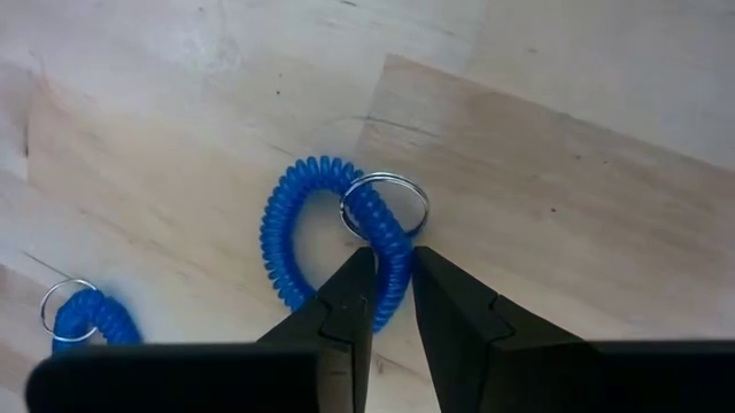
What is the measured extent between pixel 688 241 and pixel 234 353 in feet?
0.354

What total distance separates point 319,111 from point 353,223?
0.111 ft

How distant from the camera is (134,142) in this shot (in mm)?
131

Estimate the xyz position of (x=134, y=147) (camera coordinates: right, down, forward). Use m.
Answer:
(-0.081, -0.021, 0.131)

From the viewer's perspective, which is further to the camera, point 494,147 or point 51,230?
point 51,230

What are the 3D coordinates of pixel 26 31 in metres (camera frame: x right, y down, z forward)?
(-0.118, -0.061, 0.131)

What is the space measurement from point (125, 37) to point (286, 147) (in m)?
0.065

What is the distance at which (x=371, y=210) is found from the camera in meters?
0.104

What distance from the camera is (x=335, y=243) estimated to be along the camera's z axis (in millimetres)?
118

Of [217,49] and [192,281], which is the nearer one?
[217,49]

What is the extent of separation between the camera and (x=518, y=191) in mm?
100

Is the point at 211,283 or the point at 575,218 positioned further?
the point at 211,283

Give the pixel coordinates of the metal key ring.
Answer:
[385,207]

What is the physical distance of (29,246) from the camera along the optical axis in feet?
0.530

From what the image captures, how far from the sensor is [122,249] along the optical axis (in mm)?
146

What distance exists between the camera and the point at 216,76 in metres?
0.115

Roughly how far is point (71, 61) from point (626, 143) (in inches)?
6.82

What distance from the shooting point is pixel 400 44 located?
98 millimetres
